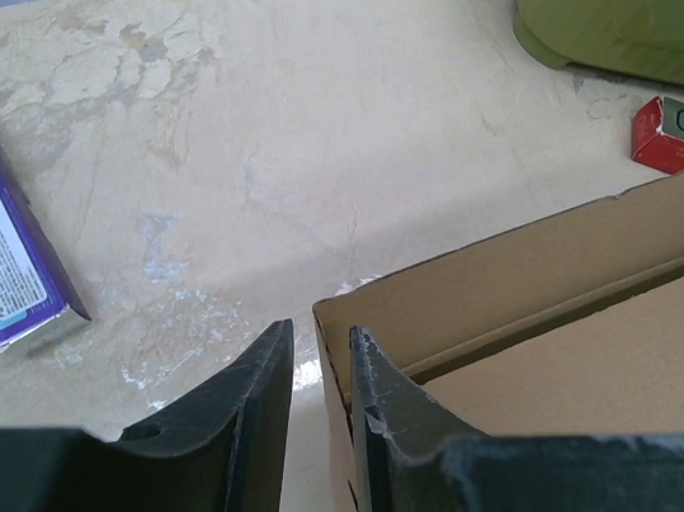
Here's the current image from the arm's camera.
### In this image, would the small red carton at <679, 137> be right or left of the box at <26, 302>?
right

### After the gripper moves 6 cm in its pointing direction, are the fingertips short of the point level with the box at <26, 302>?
Yep

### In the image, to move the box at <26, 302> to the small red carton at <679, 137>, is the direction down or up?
up

